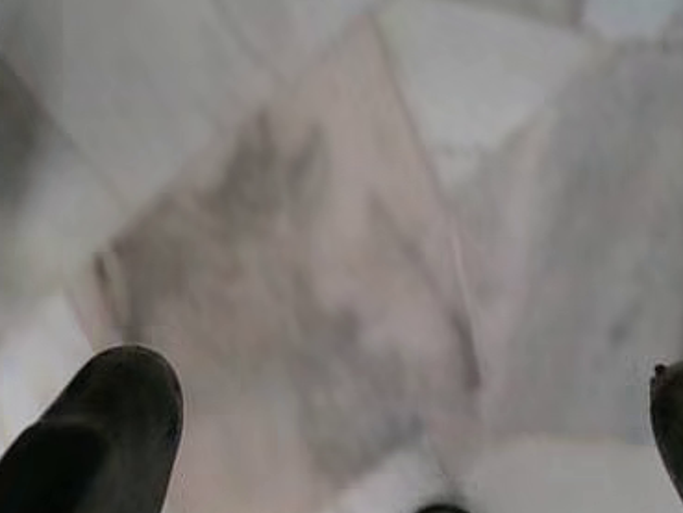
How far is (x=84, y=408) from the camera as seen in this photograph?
78 mm

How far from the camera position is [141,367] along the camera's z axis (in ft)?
0.305

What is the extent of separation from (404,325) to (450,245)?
0.076 meters

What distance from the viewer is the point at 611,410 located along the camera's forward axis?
593mm

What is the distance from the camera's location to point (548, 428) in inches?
23.56

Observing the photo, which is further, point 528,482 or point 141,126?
point 141,126

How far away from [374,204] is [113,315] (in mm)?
258

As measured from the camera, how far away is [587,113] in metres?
0.627

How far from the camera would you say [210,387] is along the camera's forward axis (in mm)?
650

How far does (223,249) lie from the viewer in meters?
0.665

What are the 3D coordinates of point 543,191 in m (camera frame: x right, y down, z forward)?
(0.164, -0.052, 0.625)

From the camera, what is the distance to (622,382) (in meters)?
0.594

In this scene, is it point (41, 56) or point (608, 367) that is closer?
point (608, 367)

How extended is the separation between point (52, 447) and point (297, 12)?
0.656 meters

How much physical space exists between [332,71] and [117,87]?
0.679ft

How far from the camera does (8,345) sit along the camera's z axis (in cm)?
69.0

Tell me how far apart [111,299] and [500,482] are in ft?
1.237

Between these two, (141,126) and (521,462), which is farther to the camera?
(141,126)

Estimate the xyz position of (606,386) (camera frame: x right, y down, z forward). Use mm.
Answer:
(209, 103, 596)

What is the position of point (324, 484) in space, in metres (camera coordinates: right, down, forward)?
(-0.014, 0.193, 0.622)

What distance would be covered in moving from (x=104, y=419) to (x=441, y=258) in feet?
1.856
